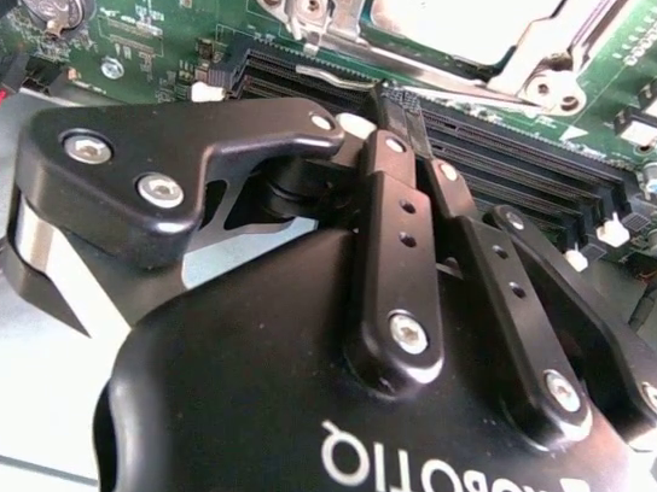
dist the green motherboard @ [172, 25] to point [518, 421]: 5 inches.
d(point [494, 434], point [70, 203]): 3 inches.
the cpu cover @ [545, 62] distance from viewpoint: 5 inches.
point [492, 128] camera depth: 6 inches.
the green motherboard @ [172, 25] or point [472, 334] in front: Point [472, 334].
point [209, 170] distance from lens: 4 inches.
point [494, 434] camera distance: 3 inches.
